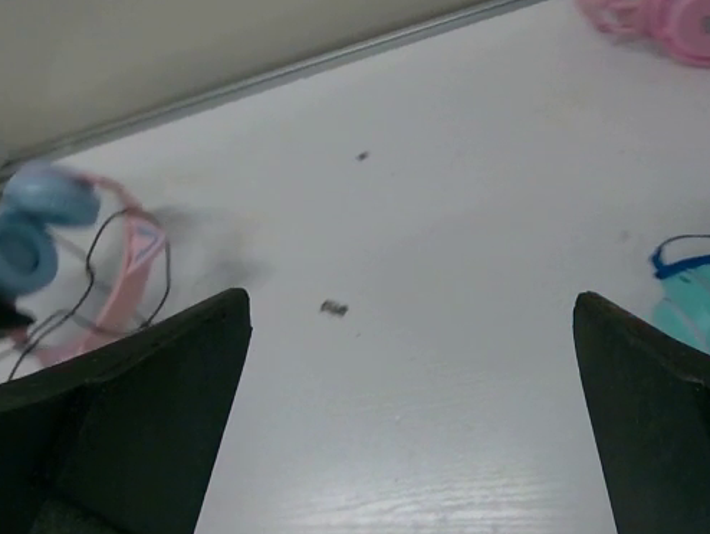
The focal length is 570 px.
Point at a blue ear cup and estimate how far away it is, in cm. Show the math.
Location: (42, 192)
Opposite edges: (44, 222), (60, 169)
Size in the image = √((60 − 44)² + (222 − 169)²) = 55 px
Real size ≈ 5.4 cm
Distance from the camera = focal length × real size / size in the image = 570 × 5.4 / 55 = 56.0 cm
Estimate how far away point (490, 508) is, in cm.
39.2
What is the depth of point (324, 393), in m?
0.479
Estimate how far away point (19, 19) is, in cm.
66.2
